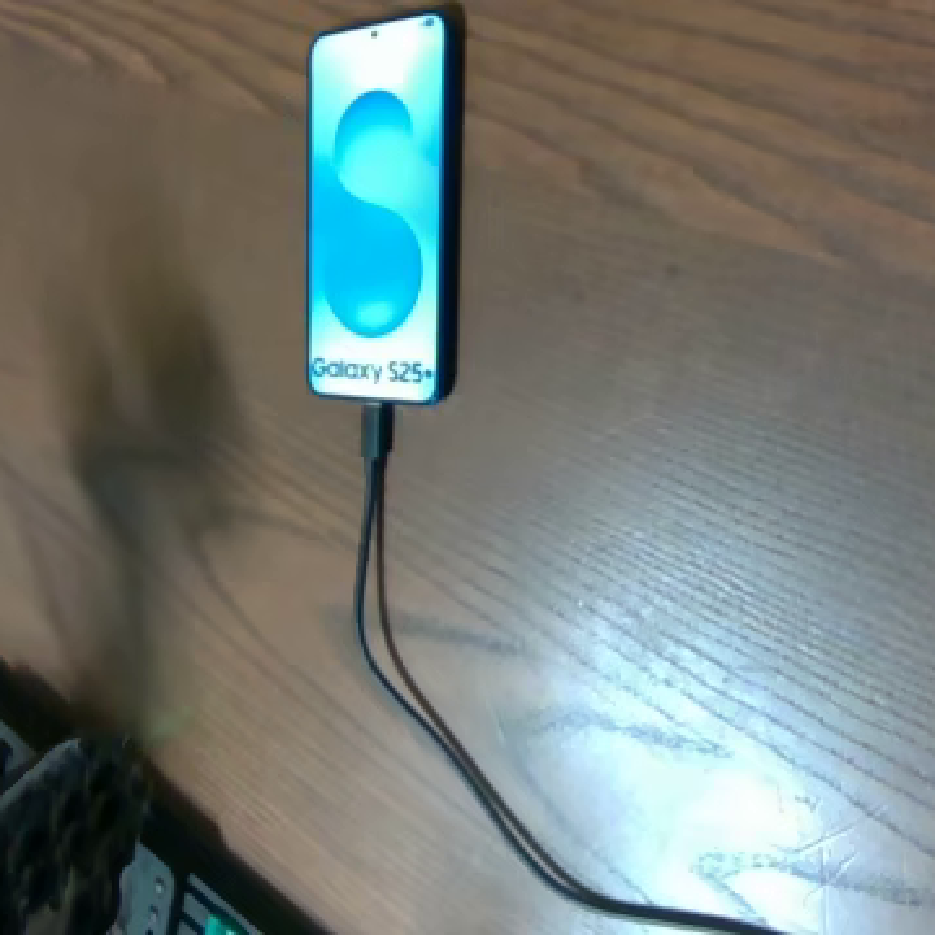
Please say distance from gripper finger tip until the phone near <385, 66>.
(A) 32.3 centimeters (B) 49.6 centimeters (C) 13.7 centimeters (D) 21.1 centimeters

(A)

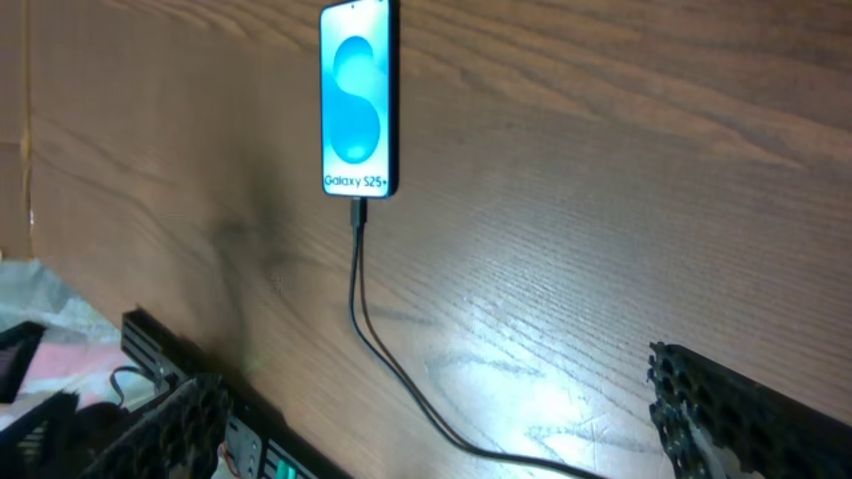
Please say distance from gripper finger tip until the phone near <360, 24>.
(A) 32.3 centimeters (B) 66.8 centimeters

(A)

